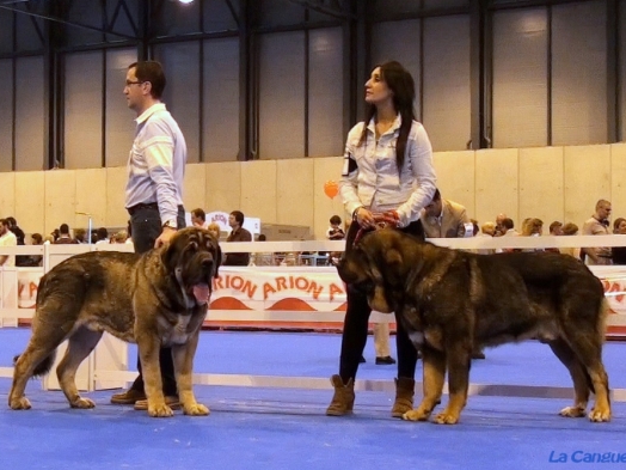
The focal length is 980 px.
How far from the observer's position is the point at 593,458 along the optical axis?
13.1ft

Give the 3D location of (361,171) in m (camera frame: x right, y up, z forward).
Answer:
(0.27, 0.35, 5.45)

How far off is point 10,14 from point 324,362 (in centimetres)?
2144

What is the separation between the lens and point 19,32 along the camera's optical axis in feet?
88.7

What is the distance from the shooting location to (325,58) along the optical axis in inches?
926

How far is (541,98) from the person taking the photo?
2155 centimetres

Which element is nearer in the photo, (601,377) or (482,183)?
(601,377)

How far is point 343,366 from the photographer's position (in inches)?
212

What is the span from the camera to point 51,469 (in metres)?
3.74

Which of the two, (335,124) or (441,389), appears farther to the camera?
(335,124)

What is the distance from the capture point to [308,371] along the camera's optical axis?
8.15 m

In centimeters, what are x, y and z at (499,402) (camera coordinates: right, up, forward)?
(114, -102, 599)

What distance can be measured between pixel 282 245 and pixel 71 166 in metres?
21.7

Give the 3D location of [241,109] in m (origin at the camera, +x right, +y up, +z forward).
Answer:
(-1.75, 3.10, 24.26)

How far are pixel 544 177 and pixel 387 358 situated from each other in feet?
42.4

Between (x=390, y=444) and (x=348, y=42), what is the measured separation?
63.7 feet

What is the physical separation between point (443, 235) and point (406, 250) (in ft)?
12.3

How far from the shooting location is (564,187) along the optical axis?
68.2ft

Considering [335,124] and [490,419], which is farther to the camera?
[335,124]

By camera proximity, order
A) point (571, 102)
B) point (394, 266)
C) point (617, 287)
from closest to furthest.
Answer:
point (394, 266) < point (617, 287) < point (571, 102)

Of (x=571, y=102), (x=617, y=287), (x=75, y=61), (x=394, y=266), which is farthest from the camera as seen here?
(x=75, y=61)

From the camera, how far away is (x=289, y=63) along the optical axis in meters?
24.0

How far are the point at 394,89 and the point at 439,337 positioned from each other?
4.57 ft
